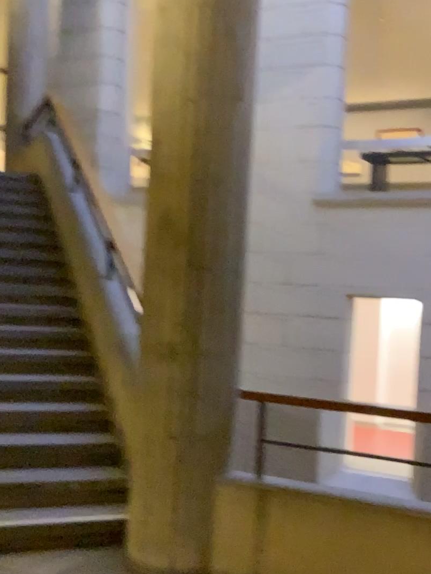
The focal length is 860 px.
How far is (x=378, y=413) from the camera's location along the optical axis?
156 inches

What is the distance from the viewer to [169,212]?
166 inches

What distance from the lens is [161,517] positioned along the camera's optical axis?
425 cm

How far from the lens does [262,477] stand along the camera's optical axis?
419 centimetres

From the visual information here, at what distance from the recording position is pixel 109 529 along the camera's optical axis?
471 cm

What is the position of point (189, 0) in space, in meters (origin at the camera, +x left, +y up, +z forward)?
(0.12, 1.41, 4.24)

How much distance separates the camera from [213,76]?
4.30 m

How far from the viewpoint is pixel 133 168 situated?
441 centimetres

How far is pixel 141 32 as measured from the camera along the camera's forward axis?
14.4 ft

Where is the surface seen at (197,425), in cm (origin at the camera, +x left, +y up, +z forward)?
(9, -69, 427)

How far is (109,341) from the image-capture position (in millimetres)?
4609

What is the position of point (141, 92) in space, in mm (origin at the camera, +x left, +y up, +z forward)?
(370, 980, 4364)
